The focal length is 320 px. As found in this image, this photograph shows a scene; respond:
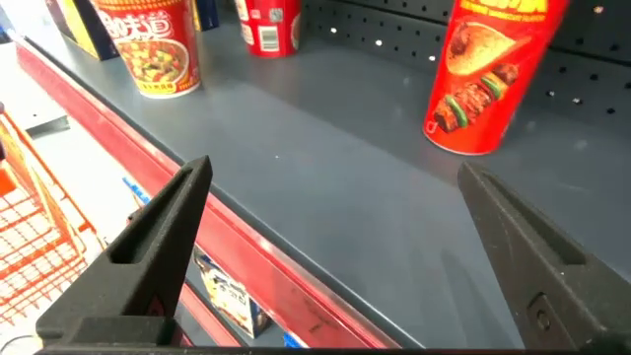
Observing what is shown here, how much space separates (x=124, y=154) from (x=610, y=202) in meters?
0.389

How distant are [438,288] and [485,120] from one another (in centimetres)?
12.3

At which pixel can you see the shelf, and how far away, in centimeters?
(325, 197), 21.7 centimeters

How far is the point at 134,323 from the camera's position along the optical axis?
0.200 ft

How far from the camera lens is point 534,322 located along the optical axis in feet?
0.270

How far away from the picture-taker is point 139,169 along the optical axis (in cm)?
28.9

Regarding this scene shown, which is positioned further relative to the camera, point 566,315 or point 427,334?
point 427,334

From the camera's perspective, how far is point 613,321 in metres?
0.064

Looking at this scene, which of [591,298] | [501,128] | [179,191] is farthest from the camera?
[501,128]

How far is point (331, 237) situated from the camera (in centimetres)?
19.5

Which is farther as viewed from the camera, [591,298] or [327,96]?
[327,96]

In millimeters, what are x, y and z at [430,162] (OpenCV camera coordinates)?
(88, -10, 243)

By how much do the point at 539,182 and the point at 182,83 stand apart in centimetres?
31.3

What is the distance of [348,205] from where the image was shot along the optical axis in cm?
21.2

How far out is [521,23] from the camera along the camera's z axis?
0.177 m

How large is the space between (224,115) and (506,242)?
246 mm

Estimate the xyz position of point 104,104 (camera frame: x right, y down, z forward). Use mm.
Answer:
(-214, -73, 327)

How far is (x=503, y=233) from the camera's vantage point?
9.6cm
